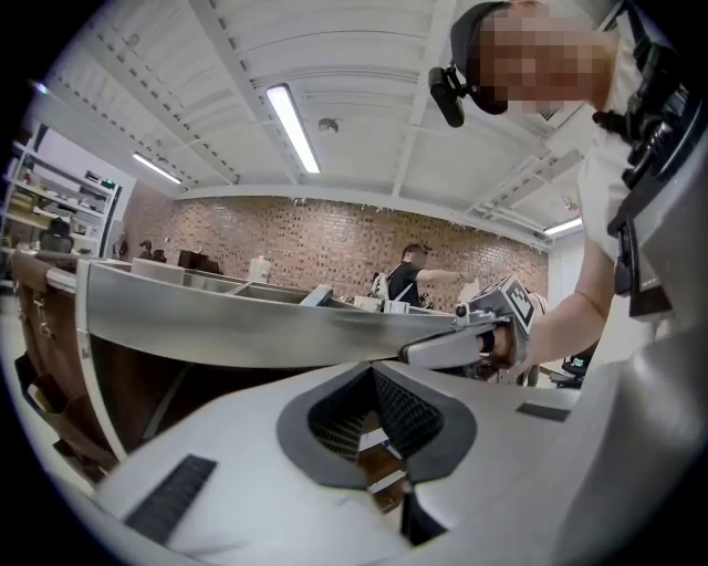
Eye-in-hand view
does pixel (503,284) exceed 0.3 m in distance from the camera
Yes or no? No
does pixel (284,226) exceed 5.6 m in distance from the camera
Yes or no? No
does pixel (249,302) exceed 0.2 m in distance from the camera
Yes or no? No
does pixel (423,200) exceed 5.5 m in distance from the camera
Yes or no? No
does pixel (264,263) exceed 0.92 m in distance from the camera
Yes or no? Yes
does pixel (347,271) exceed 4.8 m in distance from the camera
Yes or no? No
